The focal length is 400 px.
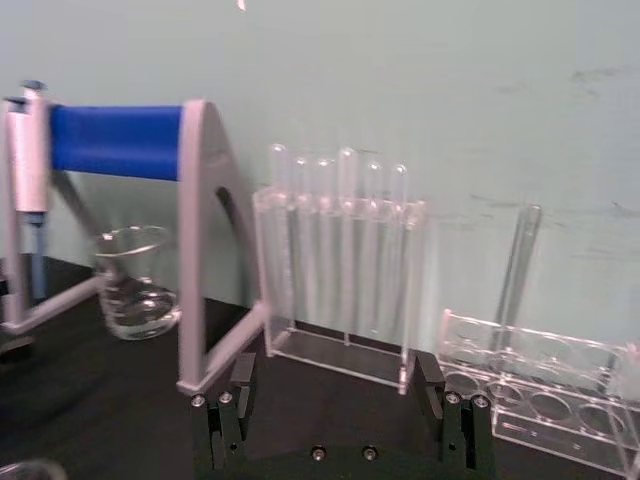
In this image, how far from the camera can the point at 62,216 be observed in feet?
2.116

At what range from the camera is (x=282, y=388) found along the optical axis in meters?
0.392

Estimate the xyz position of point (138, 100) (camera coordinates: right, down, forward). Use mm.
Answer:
(-222, -174, 486)

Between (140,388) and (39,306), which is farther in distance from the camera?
(39,306)

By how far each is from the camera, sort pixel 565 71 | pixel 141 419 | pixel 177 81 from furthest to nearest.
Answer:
pixel 177 81 > pixel 141 419 > pixel 565 71

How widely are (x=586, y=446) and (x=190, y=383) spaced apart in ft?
1.149

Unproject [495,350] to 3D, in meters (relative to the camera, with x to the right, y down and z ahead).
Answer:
(0.179, 0.111, 0.393)

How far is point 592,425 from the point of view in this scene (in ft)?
1.055

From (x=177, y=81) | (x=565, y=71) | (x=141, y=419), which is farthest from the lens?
(x=177, y=81)

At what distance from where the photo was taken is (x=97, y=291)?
22.86 inches

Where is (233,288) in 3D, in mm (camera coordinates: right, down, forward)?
(-114, 66, 536)

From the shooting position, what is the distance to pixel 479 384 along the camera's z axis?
1.229 feet

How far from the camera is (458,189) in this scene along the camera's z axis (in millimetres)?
362

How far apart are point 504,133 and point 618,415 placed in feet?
0.850

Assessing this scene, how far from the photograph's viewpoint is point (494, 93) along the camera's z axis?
1.050 ft

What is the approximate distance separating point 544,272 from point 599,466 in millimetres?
156

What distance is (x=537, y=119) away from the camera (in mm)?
314

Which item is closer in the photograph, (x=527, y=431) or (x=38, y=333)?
(x=527, y=431)

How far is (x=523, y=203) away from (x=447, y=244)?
3.05 inches

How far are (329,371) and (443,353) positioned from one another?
122 mm

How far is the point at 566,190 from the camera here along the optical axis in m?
0.324

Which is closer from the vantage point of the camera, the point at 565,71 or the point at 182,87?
the point at 565,71

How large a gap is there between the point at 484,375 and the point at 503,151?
216 mm
